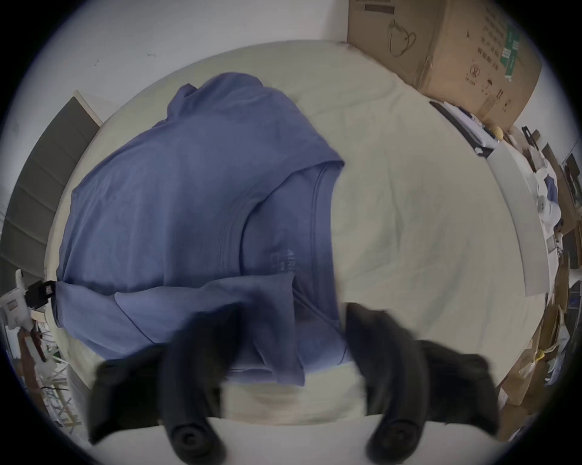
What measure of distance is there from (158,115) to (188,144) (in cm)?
21.5

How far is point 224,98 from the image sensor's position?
0.690 feet

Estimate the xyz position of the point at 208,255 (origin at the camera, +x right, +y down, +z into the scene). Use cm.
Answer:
(-7.3, 2.0, 14.2)

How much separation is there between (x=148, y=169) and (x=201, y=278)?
18.1 centimetres

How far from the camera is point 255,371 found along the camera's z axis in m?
0.103

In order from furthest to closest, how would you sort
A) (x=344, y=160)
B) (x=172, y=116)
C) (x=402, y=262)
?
(x=172, y=116) → (x=344, y=160) → (x=402, y=262)

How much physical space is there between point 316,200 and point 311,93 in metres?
0.195

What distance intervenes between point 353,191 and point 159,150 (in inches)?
10.40

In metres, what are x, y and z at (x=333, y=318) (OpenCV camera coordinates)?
(0.031, 0.064, 0.115)

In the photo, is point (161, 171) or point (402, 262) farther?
point (161, 171)

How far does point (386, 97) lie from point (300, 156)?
0.223 meters

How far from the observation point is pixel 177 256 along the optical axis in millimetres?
139

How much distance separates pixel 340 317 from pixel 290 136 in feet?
0.583

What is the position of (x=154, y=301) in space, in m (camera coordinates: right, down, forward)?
(-0.124, 0.063, 0.116)

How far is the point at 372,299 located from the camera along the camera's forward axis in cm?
11.6

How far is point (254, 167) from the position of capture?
160 mm

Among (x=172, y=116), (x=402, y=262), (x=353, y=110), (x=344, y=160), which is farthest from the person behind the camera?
(x=172, y=116)

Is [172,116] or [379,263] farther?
[172,116]

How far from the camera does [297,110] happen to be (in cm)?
18.2

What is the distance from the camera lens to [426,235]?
5.05 inches

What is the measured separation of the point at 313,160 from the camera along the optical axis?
15.3 cm

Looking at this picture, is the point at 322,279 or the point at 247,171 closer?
the point at 322,279

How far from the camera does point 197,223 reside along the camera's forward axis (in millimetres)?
150
